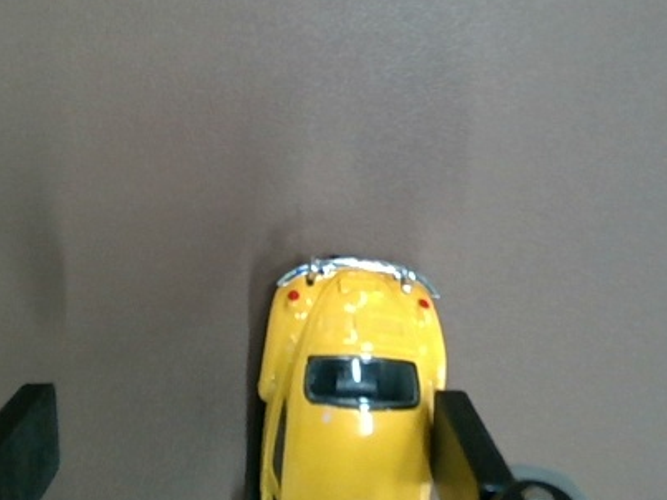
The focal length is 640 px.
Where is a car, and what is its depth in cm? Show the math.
Position in the image: (351, 373)
Edges: (264, 407), (430, 423)
Apparent size = sqrt((430 - 264)**2 + (423 - 407)**2) = 167 px
Actual size ~ 3.9 cm
Depth = focal length * actual size / apparent size = 640 * 3.9 / 167 = 14.9 cm
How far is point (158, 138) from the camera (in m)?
0.163
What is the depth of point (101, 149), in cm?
16.3
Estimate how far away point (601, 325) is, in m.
0.175
